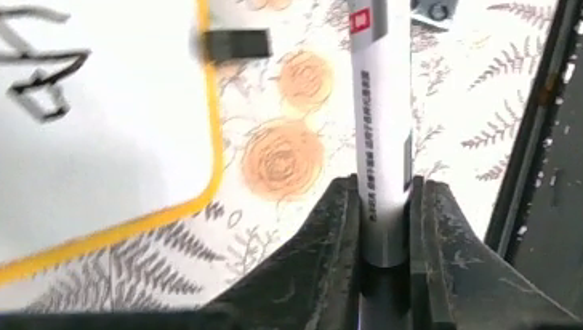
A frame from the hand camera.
- Not the pixel distance, the real one: how far is the surface at 530,196 from the surface at 7,42? Don't use digits.
- Twenty-six centimetres
- I want to know how far the surface at 494,156 is from the camera. Don't use digits.
- Thirty-five centimetres
- how far is the surface at 154,165 from the surface at 519,177 in real life
Don't use digits.
- Nineteen centimetres
